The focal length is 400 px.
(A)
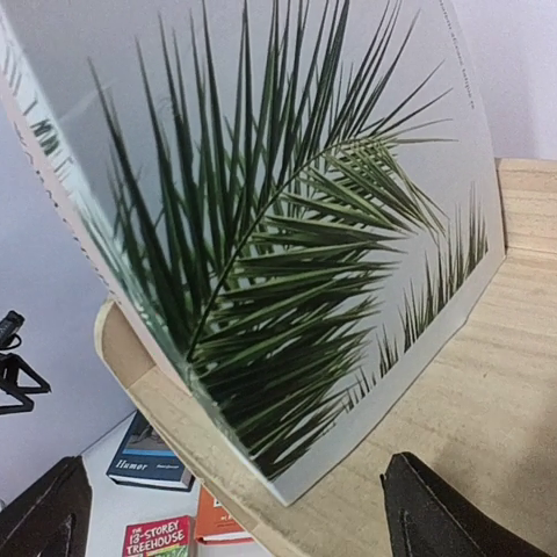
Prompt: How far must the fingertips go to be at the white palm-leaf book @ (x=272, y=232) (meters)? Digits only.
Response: 0.065

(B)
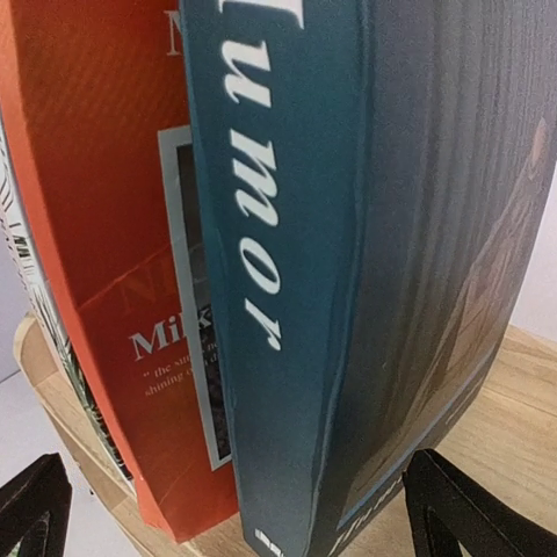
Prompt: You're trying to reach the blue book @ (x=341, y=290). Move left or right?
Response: right

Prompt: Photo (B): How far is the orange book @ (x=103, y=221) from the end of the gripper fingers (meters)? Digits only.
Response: 0.072

